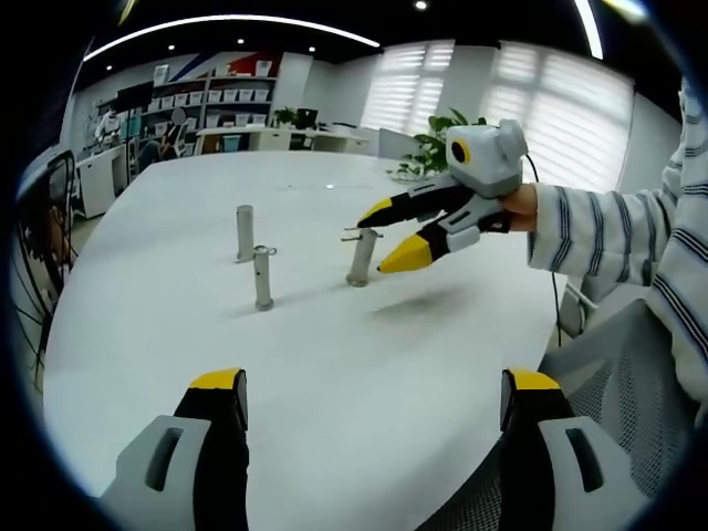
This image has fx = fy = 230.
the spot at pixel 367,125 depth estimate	358 cm
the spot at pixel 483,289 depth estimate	33 cm
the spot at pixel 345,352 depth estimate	19 cm
